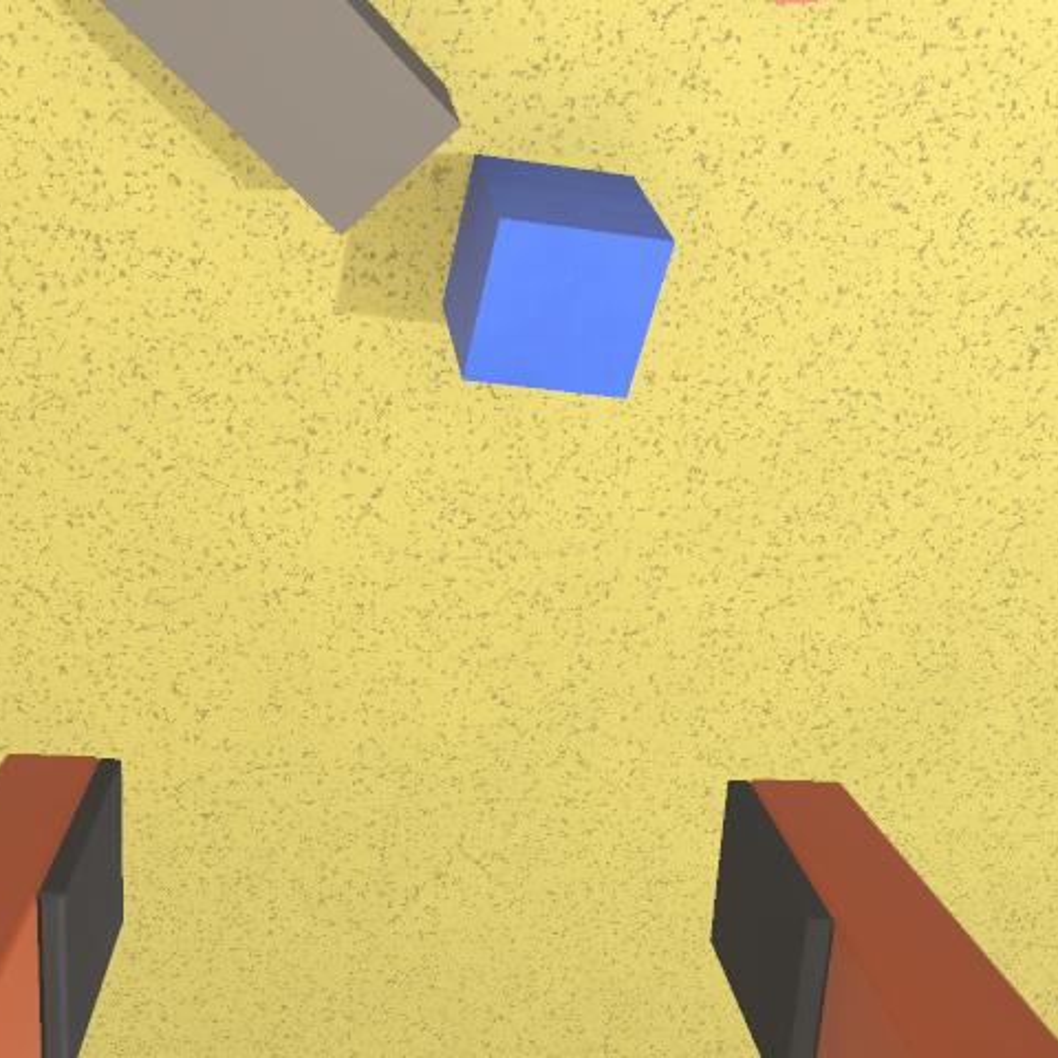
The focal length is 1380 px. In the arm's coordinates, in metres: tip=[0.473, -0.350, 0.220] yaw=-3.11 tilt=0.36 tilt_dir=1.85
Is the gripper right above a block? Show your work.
Block: at (305, 89)
Going straight down, the gripper lands at: (317, 111)
Error right in the image ~ -0.003 m
Error up in the image ~ 0.006 m
Image right, in the arm's axes = (cos(yaw), sin(yaw)) = (cos(-3.11), sin(-3.11)) = (-1.000, -0.032)
Image up, in the arm's axes = (-sin(yaw), cos(yaw)) = (0.032, -1.000)
Move = error right * image right + error up * image up = -0.003 * (-1.000, -0.032) + 0.006 * (0.032, -1.000) = (0.003, -0.006) m
New position = tip + move = (0.473, -0.350) + (0.003, -0.006) = (0.476, -0.356) m
Distance to move = sqrt(0.003**2 + (-0.006)**2) = 0.007 m
Lined up (within 0.02 m)? 0.007 < 0.02, so yes
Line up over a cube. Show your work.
Cube: at (554, 276)
Going straight down, the gripper lands at: (317, 111)
Error right in the image ~ 0.060 m
Error up in the image ~ -0.037 m
Image right, in the arm's axes = (cos(yaw), sin(yaw)) = (cos(-3.11), sin(-3.11)) = (-1.000, -0.032)
Image up, in the arm's axes = (-sin(yaw), cos(yaw)) = (0.032, -1.000)
Move = error right * image right + error up * image up = 0.060 * (-1.000, -0.032) + (-0.037) * (0.032, -1.000) = (-0.061, 0.035) m
New position = tip + move = (0.473, -0.350) + (-0.061, 0.035) = (0.412, -0.315) m
Distance to move = sqrt((-0.061)**2 + 0.035**2) = 0.070 m
Lined up to begin with (within 0.02 m)? 0.070 >= 0.02, so no
